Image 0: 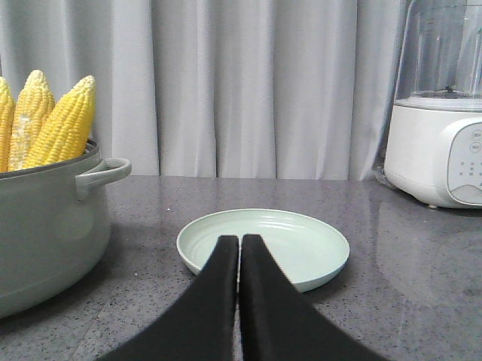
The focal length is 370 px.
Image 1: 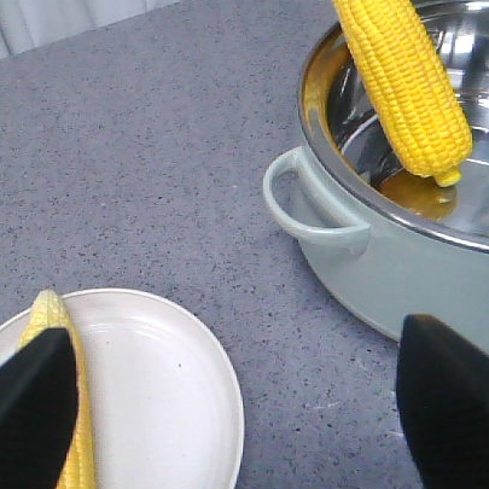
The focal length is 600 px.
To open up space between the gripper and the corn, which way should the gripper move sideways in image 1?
left

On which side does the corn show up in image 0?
left

